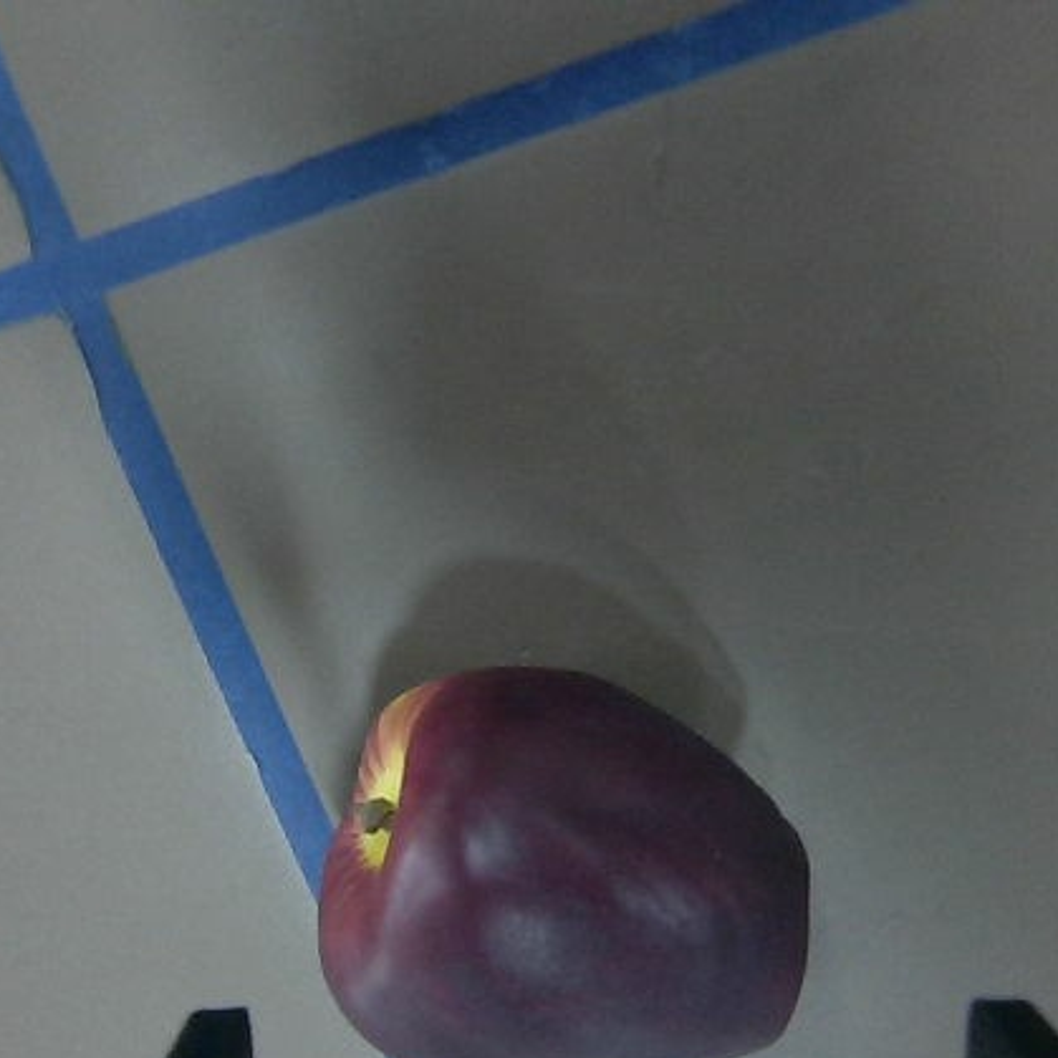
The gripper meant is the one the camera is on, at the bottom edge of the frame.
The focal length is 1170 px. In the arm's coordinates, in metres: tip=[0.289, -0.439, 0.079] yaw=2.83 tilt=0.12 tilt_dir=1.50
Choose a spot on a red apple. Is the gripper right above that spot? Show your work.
Red apple: pixel (564, 902)
Where the gripper would land: (589, 950)
Gap right in the picture ~ -0.003 m
Gap up in the picture ~ 0.007 m
Picture right, in the arm's axes = (cos(yaw), sin(yaw)) = (cos(2.83), sin(2.83)) = (-0.952, 0.307)
Picture up, in the arm's axes = (-sin(yaw), cos(yaw)) = (-0.307, -0.952)
Move = gap right * picture right + gap up * picture up = -0.003 * (-0.952, 0.307) + 0.007 * (-0.307, -0.952) = (0.001, -0.008) m
Goal = tip + move = (0.289, -0.439) + (0.001, -0.008) = (0.290, -0.447) m
Length of the move = sqrt(0.001**2 + (-0.008)**2) = 0.008 m
Lined up (within 0.02 m)? 0.008 < 0.02, so yes
